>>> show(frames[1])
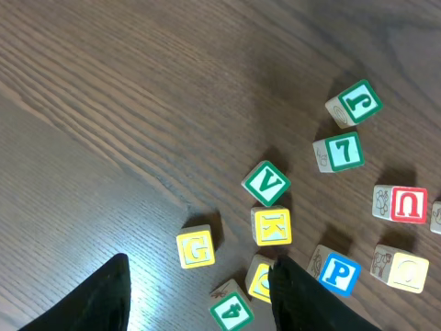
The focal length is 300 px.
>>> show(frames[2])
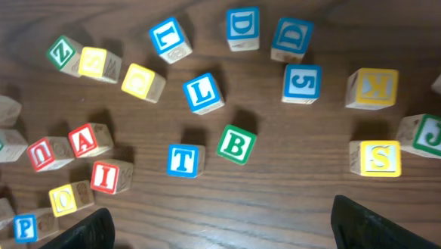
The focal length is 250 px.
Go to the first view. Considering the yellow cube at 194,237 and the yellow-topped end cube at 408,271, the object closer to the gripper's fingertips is the yellow cube.
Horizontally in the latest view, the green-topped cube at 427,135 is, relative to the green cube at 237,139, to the right.
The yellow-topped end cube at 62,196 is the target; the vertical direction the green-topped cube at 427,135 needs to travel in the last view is down.
